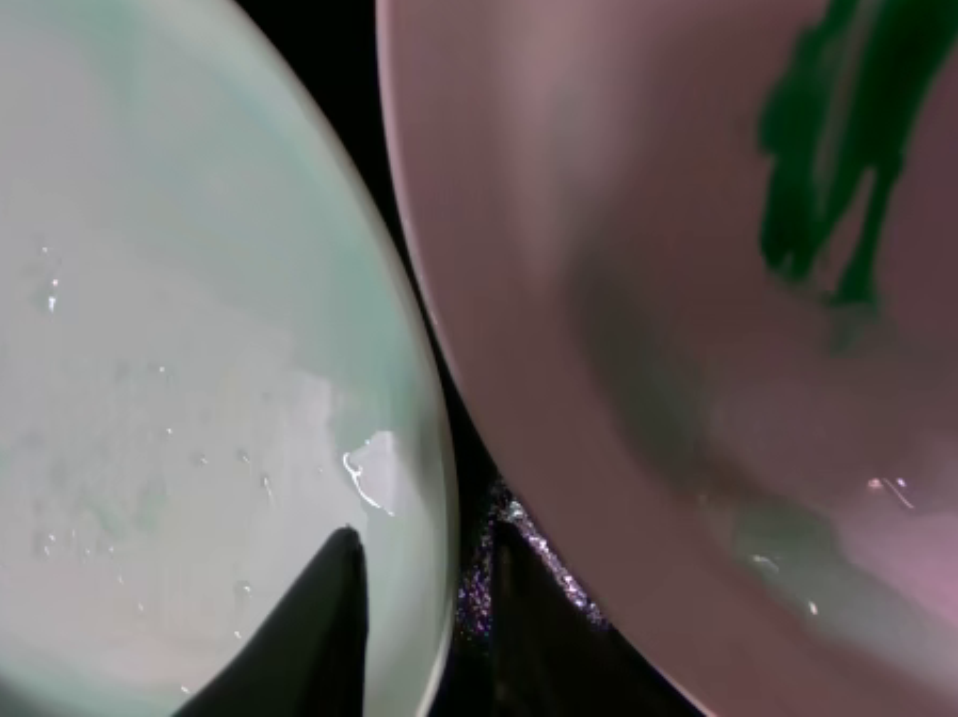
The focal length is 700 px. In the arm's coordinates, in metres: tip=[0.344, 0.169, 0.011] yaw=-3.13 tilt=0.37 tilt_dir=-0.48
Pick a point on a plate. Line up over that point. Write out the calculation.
Plate: at (90, 387)
Going straight down, the gripper lands at: (433, 548)
Offset right in the picture ≈ -0.065 m
Offset up in the picture ≈ 0.017 m
Picture right, in the arm's axes = (cos(yaw), sin(yaw)) = (cos(-3.13), sin(-3.13)) = (-1.000, -0.012)
Picture up, in the arm's axes = (-sin(yaw), cos(yaw)) = (0.012, -1.000)
Move = offset right × picture right + offset up × picture up = -0.065 × (-1.000, -0.012) + 0.017 × (0.012, -1.000) = (0.065, -0.016) m
Goal = tip + move = (0.344, 0.169) + (0.065, -0.016) = (0.409, 0.153) m
Distance to move = √(0.065² + (-0.016)²) = 0.067 m
Lined up already (within 0.02 m)? 0.067 ≥ 0.02, so no
